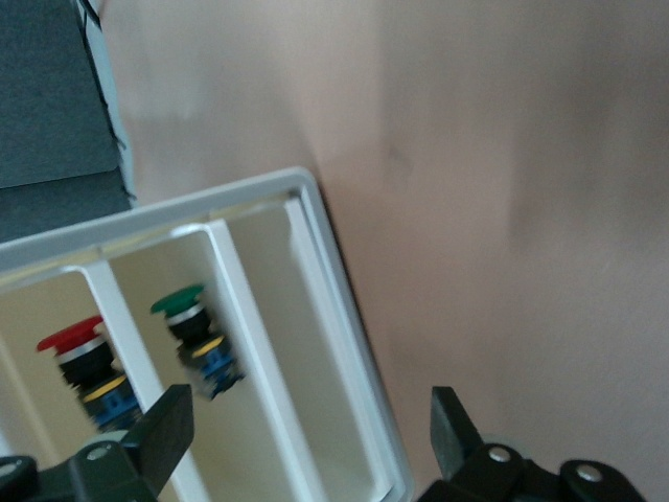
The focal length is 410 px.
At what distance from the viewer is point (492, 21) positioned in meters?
0.182

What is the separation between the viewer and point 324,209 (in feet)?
1.016

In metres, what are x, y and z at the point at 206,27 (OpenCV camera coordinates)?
(-0.114, -0.198, 0.349)

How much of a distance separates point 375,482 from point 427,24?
332mm

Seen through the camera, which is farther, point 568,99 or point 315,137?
point 315,137

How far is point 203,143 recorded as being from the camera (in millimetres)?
419

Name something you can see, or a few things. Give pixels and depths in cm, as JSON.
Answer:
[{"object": "red button", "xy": [83, 356], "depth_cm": 24.3}, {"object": "green button", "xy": [195, 338], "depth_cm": 28.7}]

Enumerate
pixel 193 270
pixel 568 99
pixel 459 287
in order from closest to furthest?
pixel 568 99 → pixel 459 287 → pixel 193 270

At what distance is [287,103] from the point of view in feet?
0.992

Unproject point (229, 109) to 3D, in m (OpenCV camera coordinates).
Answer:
(-0.097, -0.131, 0.363)

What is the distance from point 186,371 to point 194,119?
258 mm

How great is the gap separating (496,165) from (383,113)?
0.077 m

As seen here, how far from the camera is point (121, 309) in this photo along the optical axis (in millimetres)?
214

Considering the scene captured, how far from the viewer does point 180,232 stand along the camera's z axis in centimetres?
23.6

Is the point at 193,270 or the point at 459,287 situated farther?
the point at 193,270

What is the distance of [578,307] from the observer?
193 mm

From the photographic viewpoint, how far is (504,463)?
100 millimetres

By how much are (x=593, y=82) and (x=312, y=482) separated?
27.4 centimetres
